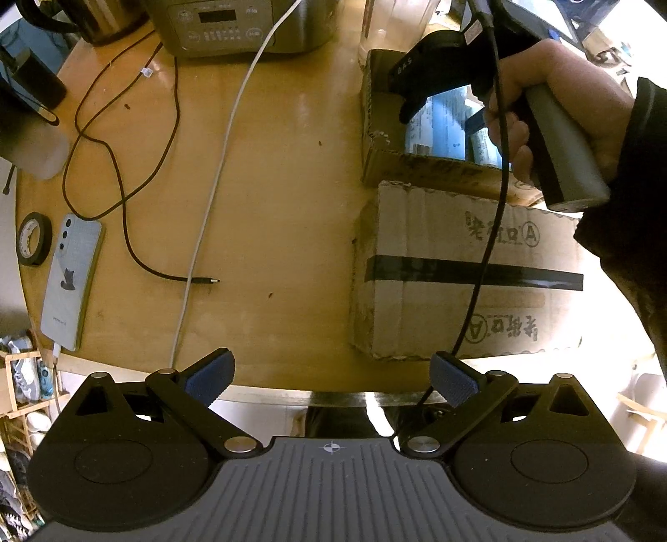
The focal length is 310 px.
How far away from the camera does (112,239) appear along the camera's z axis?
0.284 metres

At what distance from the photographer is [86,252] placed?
0.891ft

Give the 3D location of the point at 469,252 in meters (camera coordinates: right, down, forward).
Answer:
(0.107, -0.022, 0.222)

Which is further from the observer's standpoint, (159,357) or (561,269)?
(159,357)

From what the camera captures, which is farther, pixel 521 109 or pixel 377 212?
pixel 377 212

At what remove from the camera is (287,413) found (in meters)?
0.292

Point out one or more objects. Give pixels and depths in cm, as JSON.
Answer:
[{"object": "phone", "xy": [71, 284], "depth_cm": 26.7}]

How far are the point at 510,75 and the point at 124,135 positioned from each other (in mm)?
403

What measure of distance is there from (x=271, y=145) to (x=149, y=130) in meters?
0.160

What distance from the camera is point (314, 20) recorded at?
23.6cm

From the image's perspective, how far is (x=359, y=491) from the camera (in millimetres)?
47

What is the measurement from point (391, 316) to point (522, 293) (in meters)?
0.120

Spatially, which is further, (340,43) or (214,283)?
(340,43)

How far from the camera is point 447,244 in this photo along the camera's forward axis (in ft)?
0.726

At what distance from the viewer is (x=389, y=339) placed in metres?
0.212

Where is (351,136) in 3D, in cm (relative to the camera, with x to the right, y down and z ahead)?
(2.3, -15.8, 31.2)

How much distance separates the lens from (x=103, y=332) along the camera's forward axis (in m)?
0.277

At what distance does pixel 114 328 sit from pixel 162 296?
7.5 centimetres
